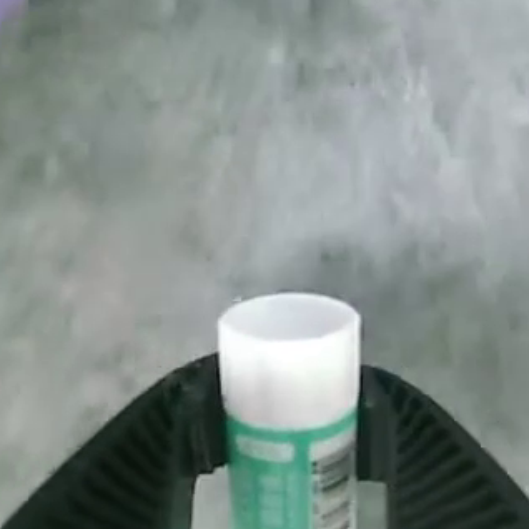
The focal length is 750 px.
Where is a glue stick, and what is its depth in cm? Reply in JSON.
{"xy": [290, 348], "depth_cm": 10.6}
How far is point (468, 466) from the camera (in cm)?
10.3
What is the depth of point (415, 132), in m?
0.123
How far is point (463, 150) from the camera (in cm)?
12.5
